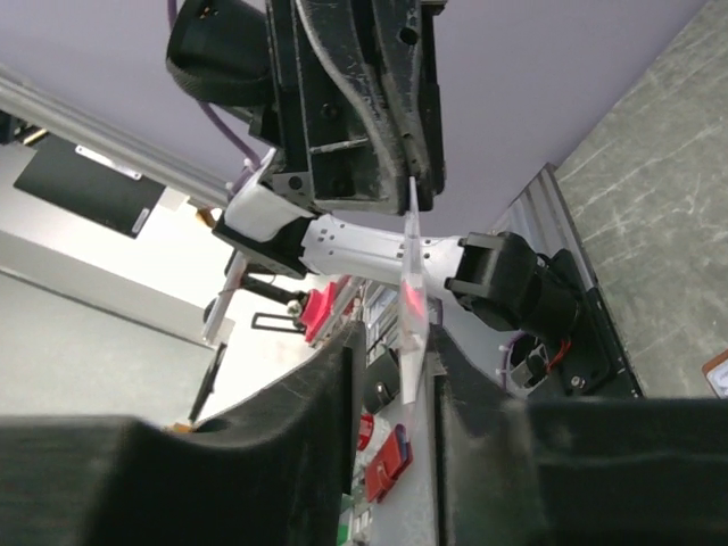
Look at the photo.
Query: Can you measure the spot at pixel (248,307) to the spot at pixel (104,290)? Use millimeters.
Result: 898 mm
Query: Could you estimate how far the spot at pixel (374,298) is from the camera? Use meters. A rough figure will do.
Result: 1.25 m
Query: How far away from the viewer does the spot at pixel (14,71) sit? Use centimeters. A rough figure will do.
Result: 73 cm
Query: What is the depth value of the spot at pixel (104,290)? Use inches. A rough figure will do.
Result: 129 in
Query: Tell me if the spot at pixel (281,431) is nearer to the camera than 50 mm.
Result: no
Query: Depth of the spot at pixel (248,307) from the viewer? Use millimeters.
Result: 3304 mm
